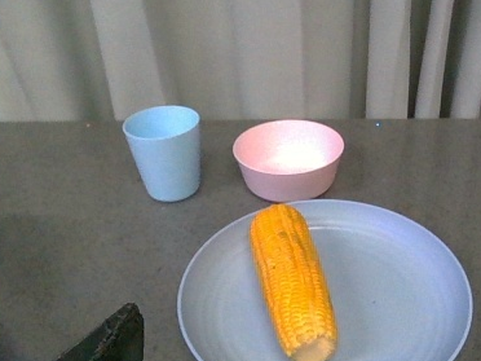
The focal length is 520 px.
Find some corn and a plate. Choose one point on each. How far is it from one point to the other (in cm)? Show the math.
Corn: pixel (287, 262), depth: about 38.5 cm
Plate: pixel (398, 287), depth: about 42.3 cm
Offset in the image plane: about 9.3 cm
Depth offset = 42.3 - 38.5 = 3.8 cm
Straight-line distance = sqrt(offset in the image plane^2 + depth offset^2) = sqrt(9.3^2 + 3.8^2) = 10.0 cm
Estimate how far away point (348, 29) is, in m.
0.661
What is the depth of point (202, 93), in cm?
72.0
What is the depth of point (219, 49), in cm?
68.0
